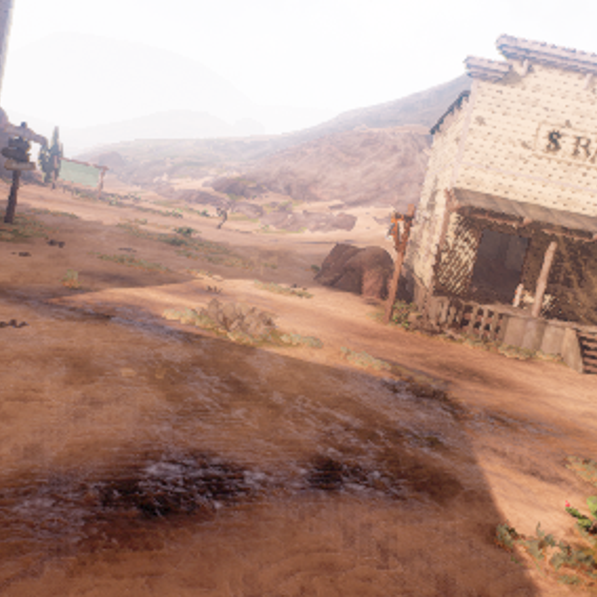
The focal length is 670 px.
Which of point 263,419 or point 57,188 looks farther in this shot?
point 57,188

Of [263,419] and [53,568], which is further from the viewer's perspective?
[263,419]

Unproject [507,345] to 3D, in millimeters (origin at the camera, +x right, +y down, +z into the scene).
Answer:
(5931, 1311, 18698)

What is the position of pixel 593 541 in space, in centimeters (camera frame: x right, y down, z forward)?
(312, 255, 700)

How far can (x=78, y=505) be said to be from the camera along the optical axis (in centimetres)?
586

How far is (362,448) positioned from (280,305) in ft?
32.1

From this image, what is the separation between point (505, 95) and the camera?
20.0 m

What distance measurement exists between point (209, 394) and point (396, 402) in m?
3.23

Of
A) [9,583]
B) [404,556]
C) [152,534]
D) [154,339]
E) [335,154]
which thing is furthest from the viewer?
[335,154]

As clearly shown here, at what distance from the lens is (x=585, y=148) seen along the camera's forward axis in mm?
19983

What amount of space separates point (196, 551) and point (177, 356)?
5562mm

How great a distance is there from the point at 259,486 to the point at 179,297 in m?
9.81

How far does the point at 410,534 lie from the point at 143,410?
3623mm

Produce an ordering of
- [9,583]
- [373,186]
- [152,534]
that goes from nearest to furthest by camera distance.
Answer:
[9,583] → [152,534] → [373,186]

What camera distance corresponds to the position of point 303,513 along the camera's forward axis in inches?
255

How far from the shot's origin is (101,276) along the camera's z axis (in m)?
16.6

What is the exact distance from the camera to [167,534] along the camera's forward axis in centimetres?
566

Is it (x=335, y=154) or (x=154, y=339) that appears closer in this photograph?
(x=154, y=339)

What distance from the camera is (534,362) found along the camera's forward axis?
17.5 m

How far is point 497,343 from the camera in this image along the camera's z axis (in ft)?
62.5

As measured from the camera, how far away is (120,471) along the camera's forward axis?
662 cm

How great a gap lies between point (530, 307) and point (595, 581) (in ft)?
50.6

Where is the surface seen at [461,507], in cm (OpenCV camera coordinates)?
(179, 227, 733)
